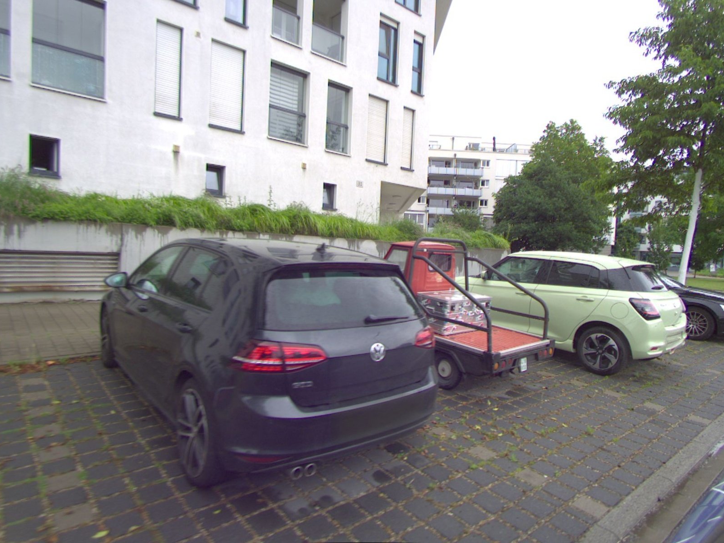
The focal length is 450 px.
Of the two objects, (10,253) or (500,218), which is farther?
(500,218)

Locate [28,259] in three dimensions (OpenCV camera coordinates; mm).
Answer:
(-5686, -203, 7707)

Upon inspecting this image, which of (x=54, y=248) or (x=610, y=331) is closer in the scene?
(x=610, y=331)

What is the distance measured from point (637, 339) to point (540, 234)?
142ft

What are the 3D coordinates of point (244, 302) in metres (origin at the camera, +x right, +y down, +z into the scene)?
(-0.70, 0.18, 2.68)

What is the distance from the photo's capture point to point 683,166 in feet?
39.5

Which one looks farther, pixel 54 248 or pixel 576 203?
pixel 576 203

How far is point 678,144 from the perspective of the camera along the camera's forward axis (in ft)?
35.0

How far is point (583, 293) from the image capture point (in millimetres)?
5946

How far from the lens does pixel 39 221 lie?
24.7ft

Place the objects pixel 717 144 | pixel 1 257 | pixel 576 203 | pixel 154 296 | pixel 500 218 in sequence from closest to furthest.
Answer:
pixel 154 296 → pixel 1 257 → pixel 717 144 → pixel 576 203 → pixel 500 218

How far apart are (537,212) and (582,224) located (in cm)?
407

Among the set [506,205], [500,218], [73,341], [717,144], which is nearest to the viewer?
[73,341]

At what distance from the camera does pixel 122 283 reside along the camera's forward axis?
4133 millimetres

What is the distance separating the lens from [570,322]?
238 inches

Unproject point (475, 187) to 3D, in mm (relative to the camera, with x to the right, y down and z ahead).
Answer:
(16782, -11962, 65973)

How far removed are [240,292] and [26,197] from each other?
7.35 meters

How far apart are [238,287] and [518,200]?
4616 centimetres

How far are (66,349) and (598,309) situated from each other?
250 inches

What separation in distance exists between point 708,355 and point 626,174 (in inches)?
303

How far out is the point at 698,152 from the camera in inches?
447

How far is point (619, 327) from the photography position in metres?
5.67

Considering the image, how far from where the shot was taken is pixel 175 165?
1188 centimetres
